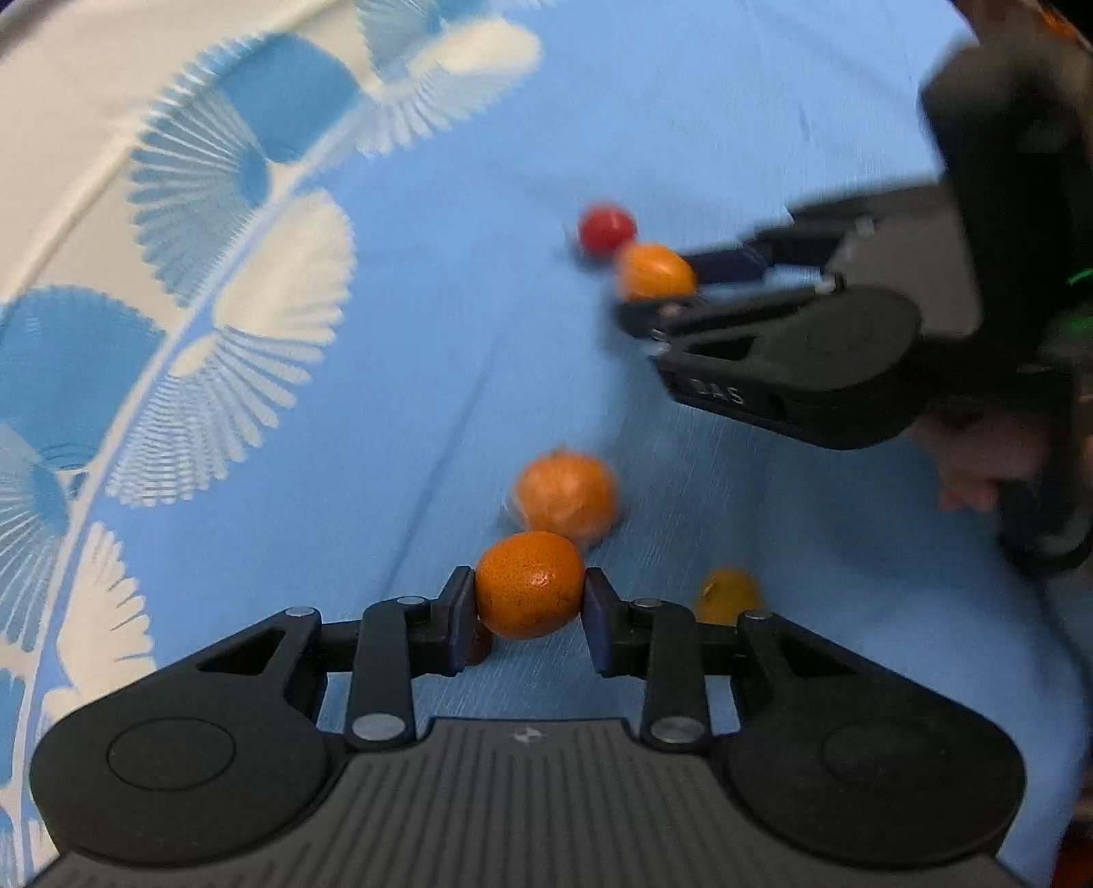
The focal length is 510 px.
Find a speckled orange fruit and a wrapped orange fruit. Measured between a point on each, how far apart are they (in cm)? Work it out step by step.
Speckled orange fruit: pixel (530, 585), depth ≈ 13.6 cm
Wrapped orange fruit: pixel (565, 496), depth ≈ 16.9 cm
Offset across the image ≈ 2.5 cm
Depth offset = 16.9 − 13.6 = 3.3 cm
Straight-line distance = √(offset across the image² + depth offset²) = √(2.5² + 3.3²) = 4.1 cm
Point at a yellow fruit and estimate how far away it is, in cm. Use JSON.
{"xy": [728, 596], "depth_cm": 16.4}
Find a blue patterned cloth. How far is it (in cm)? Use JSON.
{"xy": [410, 383], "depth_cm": 23.8}
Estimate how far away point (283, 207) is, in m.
0.338
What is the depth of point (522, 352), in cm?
22.6
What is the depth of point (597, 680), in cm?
16.9
